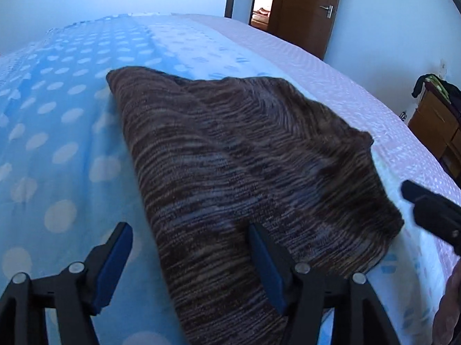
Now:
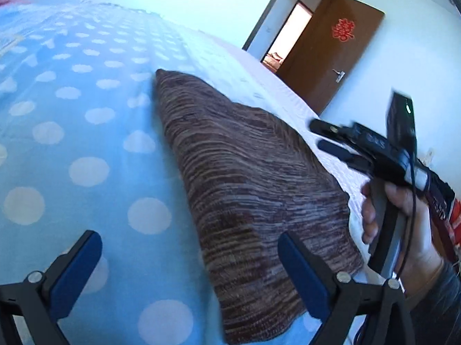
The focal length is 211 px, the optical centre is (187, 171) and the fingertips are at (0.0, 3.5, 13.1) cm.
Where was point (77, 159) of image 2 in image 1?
[49, 207]
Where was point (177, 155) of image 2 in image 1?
[137, 173]
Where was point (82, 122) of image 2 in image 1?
[51, 166]
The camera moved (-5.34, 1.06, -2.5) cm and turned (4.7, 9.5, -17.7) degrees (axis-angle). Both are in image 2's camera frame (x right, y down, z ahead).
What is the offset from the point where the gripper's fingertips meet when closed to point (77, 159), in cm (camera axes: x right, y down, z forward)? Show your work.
Match in image 1: (49, 207)
Lens distortion: too large to triangulate
Estimated depth ~ 14.5 cm
Right of the camera ~ -8.4 cm
Down from the camera ~ -0.9 cm
From the fingertips = (right, down, depth) - fingertips = (-8.4, -0.9, 14.5) - (0.0, 3.5, 13.1) = (-8.4, -4.4, 1.4) cm
Would the fingertips close on that exact spot? no
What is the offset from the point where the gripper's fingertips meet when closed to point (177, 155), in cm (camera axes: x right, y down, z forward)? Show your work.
Match in image 1: (137, 173)
Lens distortion: small
Without the rotation = (137, 173) rotated by (-4.7, -9.5, 17.7) degrees = (98, 169)
Shift in x = 98 - 177 = -79 px
Pixels from centre = 98 - 187 = -89 px
Depth = (focal length * move right - pixels from centre * move ahead) / shift = (211 * (-5.34) - (-89) * (-2.5)) / (-79) = (-1126.74 - 222.5) / (-79) = -1349.24 / (-79) = 17.1 cm
Right of the camera = (x - centre x) * depth / focal length = (177 - 187) * 17.1 / 211 = -0.8 cm
Down from the camera = (y - centre y) * depth / focal length = (155 - 171) * 17.1 / 211 = -1.3 cm
From the fingertips = (right, down, depth) - fingertips = (-0.8, -1.3, 17.1) - (0.0, 3.5, 13.1) = (-0.8, -4.8, 4.0) cm
Would the fingertips close on that exact spot? no
